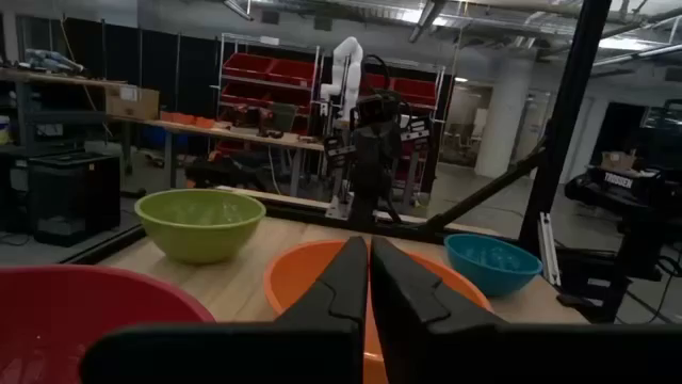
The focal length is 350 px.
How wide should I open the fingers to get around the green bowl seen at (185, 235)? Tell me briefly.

15.3 cm wide.

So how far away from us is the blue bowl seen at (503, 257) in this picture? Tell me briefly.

Roughly 62.8 cm from the viewpoint.

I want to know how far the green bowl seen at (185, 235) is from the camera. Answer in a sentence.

It's about 46.9 cm away.

